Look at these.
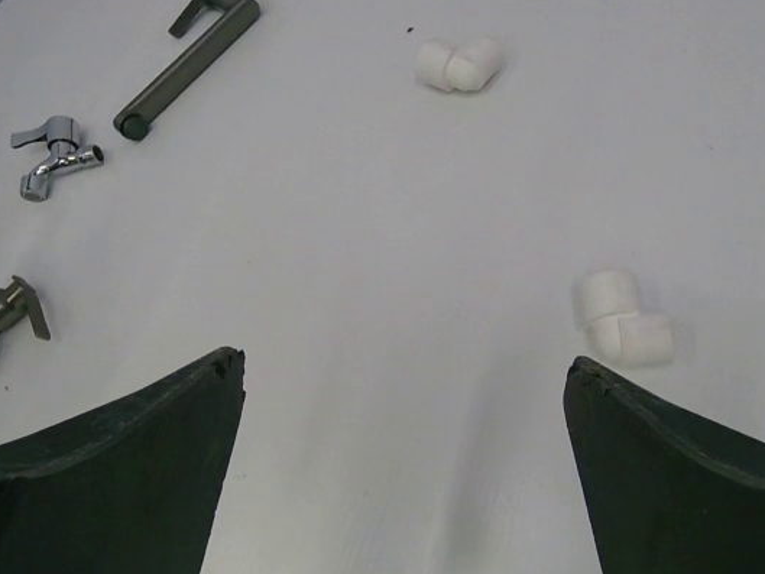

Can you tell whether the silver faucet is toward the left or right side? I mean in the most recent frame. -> left
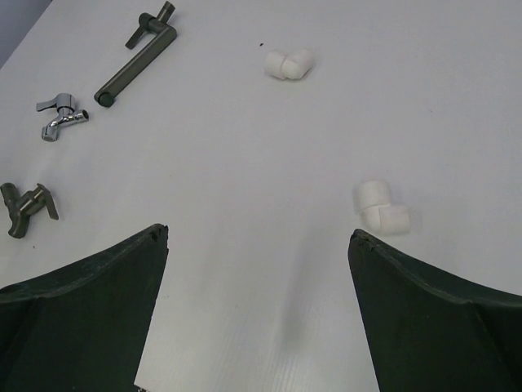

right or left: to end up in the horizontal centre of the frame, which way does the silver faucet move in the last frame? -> right
